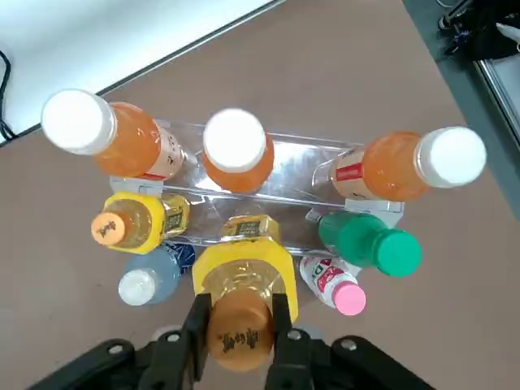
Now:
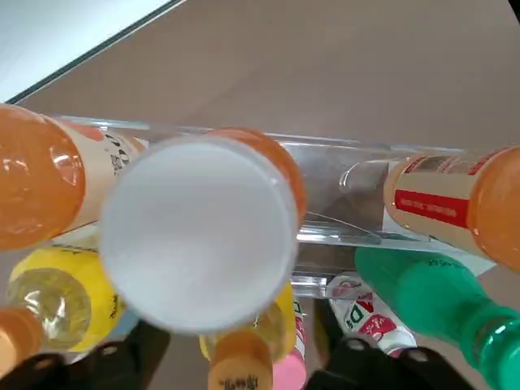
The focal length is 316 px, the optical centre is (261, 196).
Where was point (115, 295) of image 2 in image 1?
[163, 220]
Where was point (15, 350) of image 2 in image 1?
[124, 228]
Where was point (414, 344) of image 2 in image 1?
[353, 279]
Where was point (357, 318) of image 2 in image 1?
[318, 272]
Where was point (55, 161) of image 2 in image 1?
[151, 133]
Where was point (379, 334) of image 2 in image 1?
[331, 276]
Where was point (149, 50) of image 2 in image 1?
[170, 79]
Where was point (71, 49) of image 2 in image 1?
[112, 76]
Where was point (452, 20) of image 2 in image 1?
[392, 66]
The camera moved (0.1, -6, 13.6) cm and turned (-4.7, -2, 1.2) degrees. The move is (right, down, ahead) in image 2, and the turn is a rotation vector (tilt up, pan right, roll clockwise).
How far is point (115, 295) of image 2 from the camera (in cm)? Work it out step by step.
Match in image 1: (163, 220)
Lens distortion: small
Corrected for the turn = (163, 220) rotated by (4.7, 2, -1.2) degrees = (175, 196)
Shift in y = 196 − 295 = -99 px
Pixels from centre = 196 − 196 = 0 px
Depth = (focal length × move down − pixels from centre × move ahead) ÷ shift = (316 × (-6) − 0 × 13.6) ÷ (-99) = (-1896 − 0) ÷ (-99) = -1896 ÷ (-99) = 19.2 cm
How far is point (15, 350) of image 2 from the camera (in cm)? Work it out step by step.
Match in image 1: (124, 228)
Lens distortion: small
Corrected for the turn = (124, 228) rotated by (4.7, 2, -1.2) degrees = (138, 204)
Shift in y = 204 − 350 = -146 px
Pixels from centre = 204 − 196 = 8 px
Depth = (focal length × move down − pixels from centre × move ahead) ÷ shift = (316 × (-6) − 8 × 13.6) ÷ (-146) = (-1896 − 108.8) ÷ (-146) = -2004.8 ÷ (-146) = 13.7 cm
